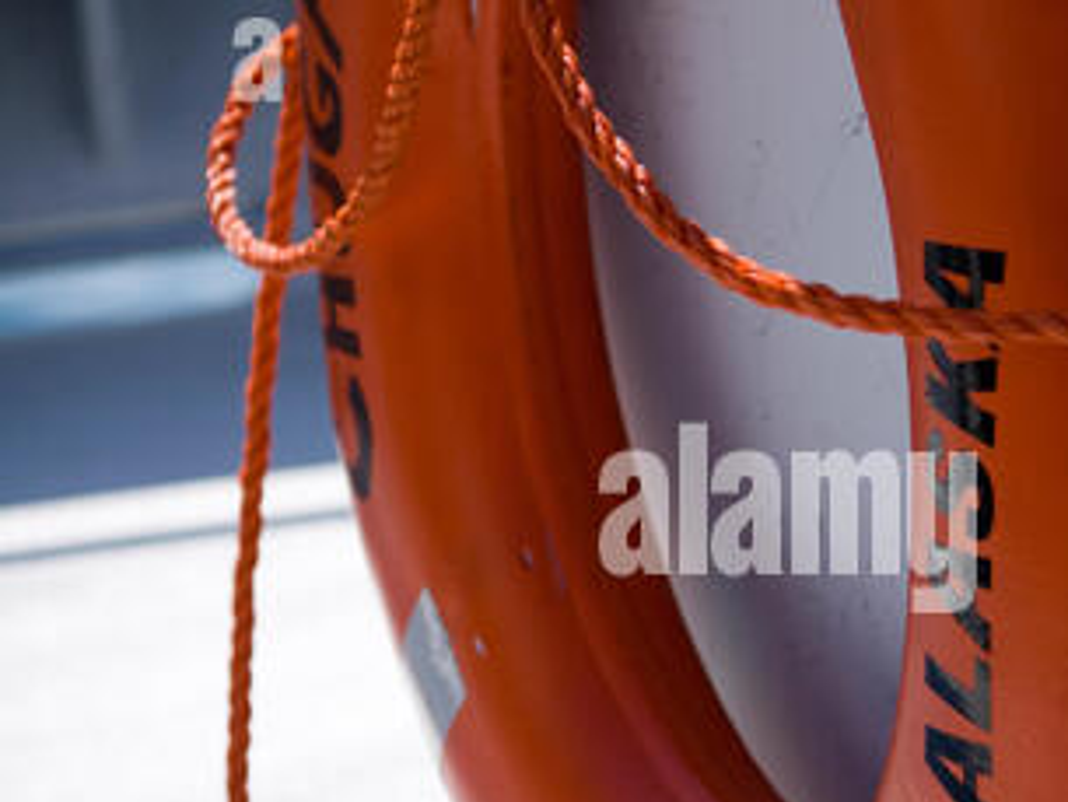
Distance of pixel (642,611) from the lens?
129.0 cm
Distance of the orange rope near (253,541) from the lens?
126.2 cm
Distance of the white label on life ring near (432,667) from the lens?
127.8 cm
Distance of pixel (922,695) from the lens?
104.8 cm
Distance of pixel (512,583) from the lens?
124.9 cm
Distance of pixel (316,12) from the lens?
123.9 cm
